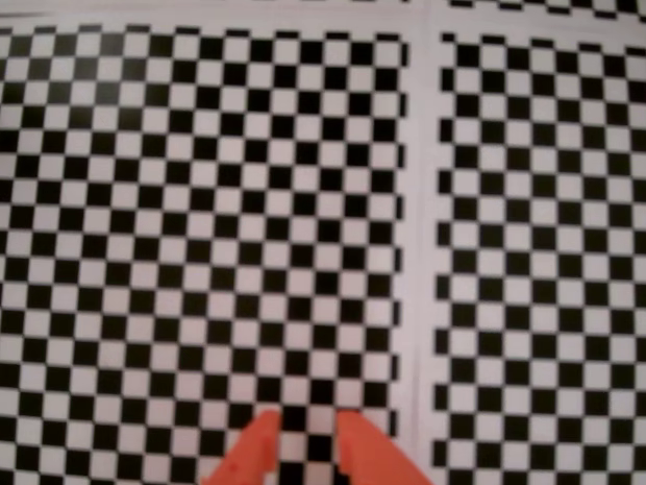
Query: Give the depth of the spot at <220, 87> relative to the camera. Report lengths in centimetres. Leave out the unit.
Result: 9.8
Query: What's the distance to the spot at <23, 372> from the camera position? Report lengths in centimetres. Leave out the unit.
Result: 9.2
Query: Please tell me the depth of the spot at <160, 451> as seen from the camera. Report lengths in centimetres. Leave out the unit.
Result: 9.2
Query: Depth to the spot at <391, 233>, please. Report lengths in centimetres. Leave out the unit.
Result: 9.5
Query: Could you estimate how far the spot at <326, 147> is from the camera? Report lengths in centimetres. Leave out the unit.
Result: 9.7
